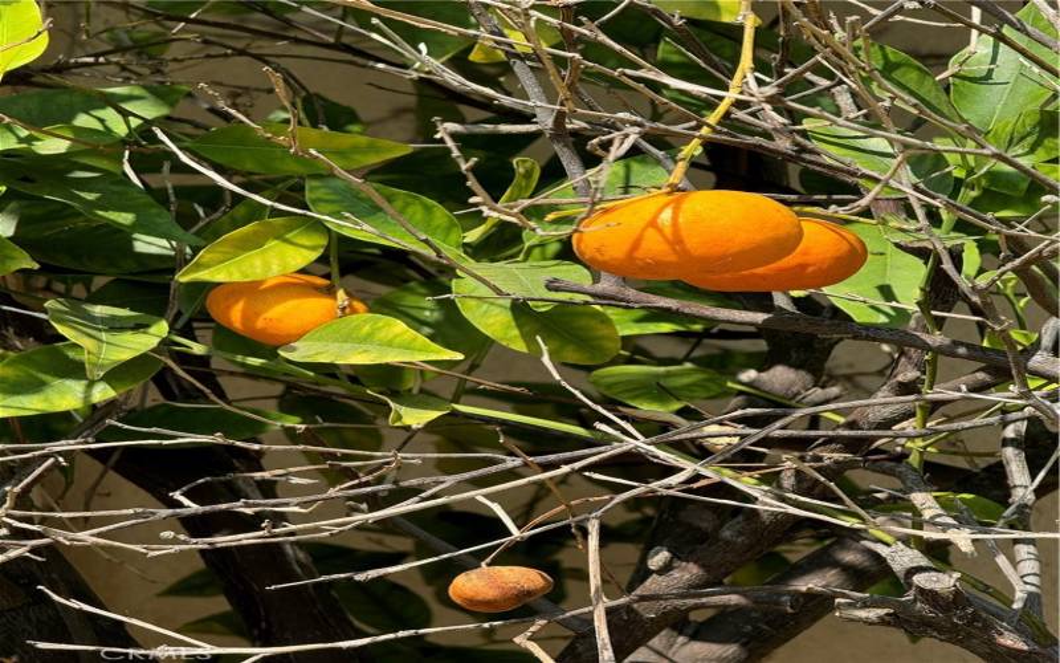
### Need depth of the ripe orange fruit at (687, 234) from the camera. [centimetres] Answer in JSON.
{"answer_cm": 62.3}

### Let me know the length of the ripe orange fruit at (687, 234). [centimetres] Answer in JSON.
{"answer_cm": 6.7}

### What's the length of the vector from the green leaf at (282, 159) to the ripe orange fruit at (687, 234), in centimetres? Answer in JSON.
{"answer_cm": 27.1}

